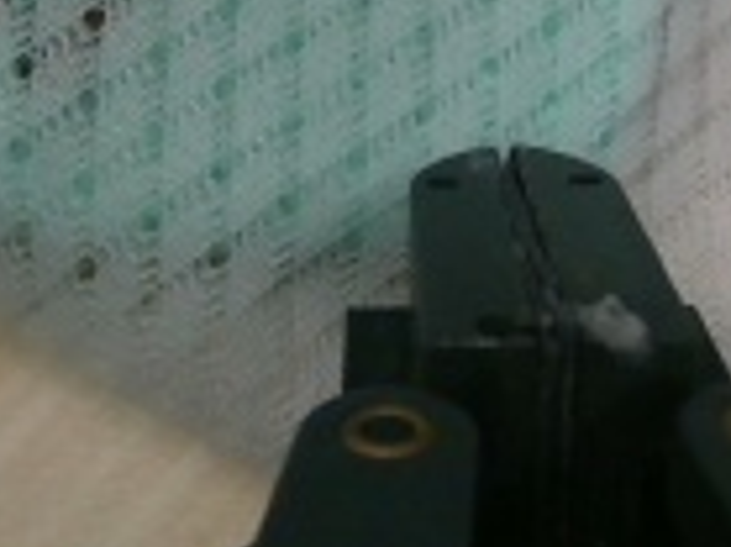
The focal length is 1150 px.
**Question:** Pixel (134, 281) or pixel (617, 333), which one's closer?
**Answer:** Pixel (617, 333).

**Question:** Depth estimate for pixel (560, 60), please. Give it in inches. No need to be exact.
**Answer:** Around 5 inches.

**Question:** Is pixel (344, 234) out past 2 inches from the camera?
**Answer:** yes

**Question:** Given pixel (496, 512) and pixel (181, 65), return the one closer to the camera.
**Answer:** Pixel (496, 512) is closest.

